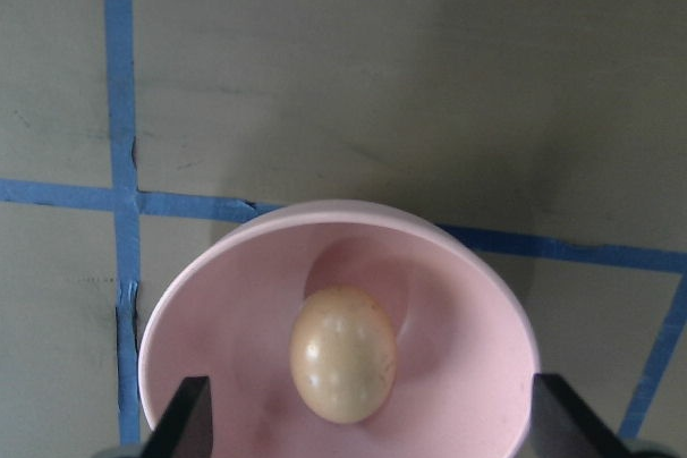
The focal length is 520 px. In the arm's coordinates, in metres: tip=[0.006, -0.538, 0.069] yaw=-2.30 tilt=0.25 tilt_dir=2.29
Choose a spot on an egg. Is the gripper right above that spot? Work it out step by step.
Egg: pixel (342, 346)
Going straight down, the gripper lands at: (363, 320)
Gap right in the image ≈ -0.008 m
Gap up in the image ≈ -0.008 m
Image right, in the arm's axes = (cos(yaw), sin(yaw)) = (cos(-2.30), sin(-2.30)) = (-0.666, -0.746)
Image up, in the arm's axes = (-sin(yaw), cos(yaw)) = (0.746, -0.666)
Move = gap right × image right + gap up × image up = -0.008 × (-0.666, -0.746) + (-0.008) × (0.746, -0.666) = (-0.001, 0.011) m
Target = tip + move = (0.006, -0.538) + (-0.001, 0.011) = (0.005, -0.527) m
Length of the move = √((-0.001)² + 0.011²) = 0.011 m
Lined up (within 0.02 m)? 0.011 < 0.02, so yes
